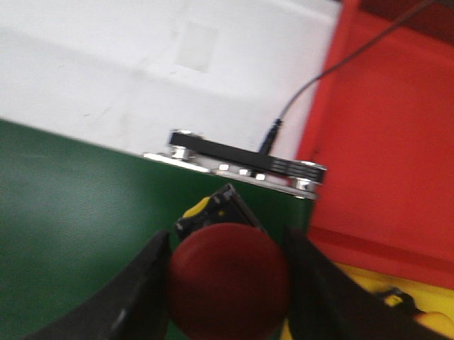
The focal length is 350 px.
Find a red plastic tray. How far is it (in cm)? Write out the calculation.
Position in the image: (380, 124)
Endpoints: (375, 45), (375, 270)
Size in the image = 270 - 45 = 225 px
Actual size: about 21.1 cm
Depth = focal length * actual size / size in the image = 350 * 21.1 / 225 = 32.8 cm
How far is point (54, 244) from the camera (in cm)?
21.7
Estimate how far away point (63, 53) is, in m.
0.294
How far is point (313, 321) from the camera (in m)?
0.081
